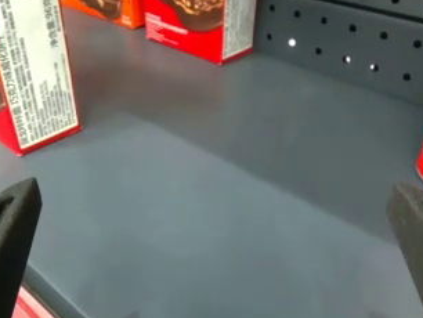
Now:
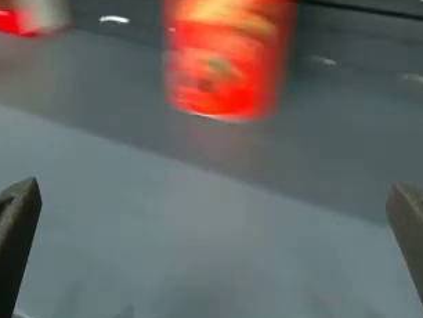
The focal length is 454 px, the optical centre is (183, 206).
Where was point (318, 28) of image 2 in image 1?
out of view
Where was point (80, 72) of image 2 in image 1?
[282, 113]
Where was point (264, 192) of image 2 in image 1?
out of view
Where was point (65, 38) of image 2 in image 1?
[257, 66]
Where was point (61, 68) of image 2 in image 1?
[259, 105]
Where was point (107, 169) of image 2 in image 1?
[341, 251]
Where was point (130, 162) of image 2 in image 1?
[367, 245]
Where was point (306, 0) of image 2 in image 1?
out of view
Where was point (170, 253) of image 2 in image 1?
out of view
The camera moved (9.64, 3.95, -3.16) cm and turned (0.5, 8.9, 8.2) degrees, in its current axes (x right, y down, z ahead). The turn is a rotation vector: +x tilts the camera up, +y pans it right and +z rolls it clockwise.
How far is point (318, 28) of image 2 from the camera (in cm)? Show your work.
Match in image 1: out of view, so can't triangulate
Estimated depth: about 37.6 cm
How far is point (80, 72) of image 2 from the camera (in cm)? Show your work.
Match in image 1: (282, 113)
Lens distortion: small
Without the rotation = (282, 113) rotated by (-0.5, -8.9, -8.2) degrees = (197, 111)
Shift in x = 197 - 80 = 117 px
Pixels from centre = 197 - 183 = 14 px
Depth = (focal length * move right - pixels from centre * move ahead) / shift = (454 * 9.64 - 14 * (-3.16)) / 117 = (4376.56 - (-44.24)) / 117 = 4420.8 / 117 = 37.8 cm
